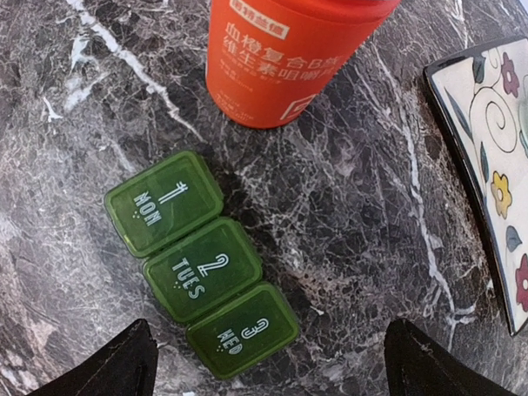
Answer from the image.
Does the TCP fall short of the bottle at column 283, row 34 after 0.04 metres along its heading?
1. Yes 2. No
2
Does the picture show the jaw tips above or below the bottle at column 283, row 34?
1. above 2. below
2
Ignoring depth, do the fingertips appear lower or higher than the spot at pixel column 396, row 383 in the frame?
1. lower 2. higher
2
